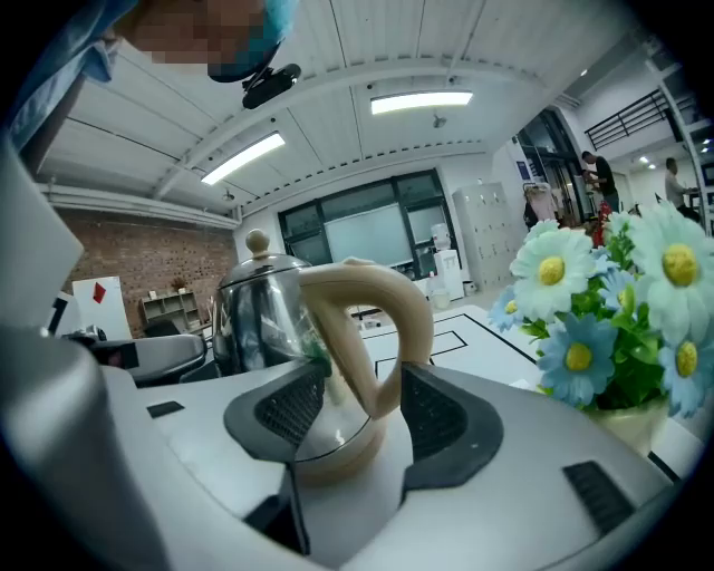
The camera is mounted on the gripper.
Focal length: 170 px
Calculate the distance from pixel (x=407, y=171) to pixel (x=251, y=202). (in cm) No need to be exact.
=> Around 336 cm.
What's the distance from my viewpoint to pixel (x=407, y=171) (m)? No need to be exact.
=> It's 3.04 m away.
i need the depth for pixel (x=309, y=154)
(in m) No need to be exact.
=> Roughly 2.26 m from the viewpoint.
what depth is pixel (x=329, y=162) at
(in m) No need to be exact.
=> I'd say 2.61 m.
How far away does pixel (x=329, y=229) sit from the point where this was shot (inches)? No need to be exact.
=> Roughly 134 in.
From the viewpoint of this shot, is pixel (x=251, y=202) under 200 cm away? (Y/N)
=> N.
